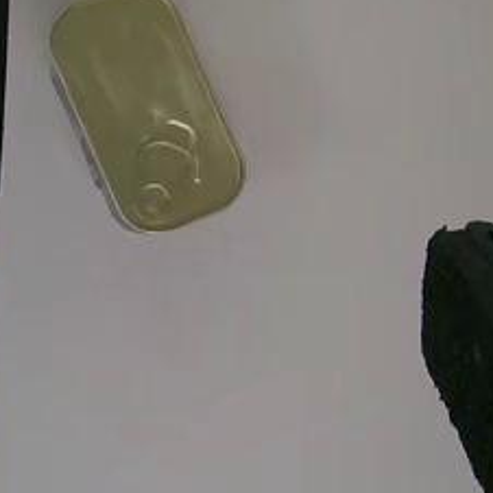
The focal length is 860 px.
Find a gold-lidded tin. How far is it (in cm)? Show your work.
Location: (131, 81)
Endpoints: (81, 135), (205, 81)
Size in pixels = √((205 − 81)² + (135 − 81)²) = 135 px
True size ≈ 5.5 cm
Depth = focal length × true size ÷ size in pixels = 860 × 5.5 ÷ 135 = 35.0 cm
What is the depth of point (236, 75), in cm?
40.6
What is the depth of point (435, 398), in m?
0.406
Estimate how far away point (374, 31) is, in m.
0.423
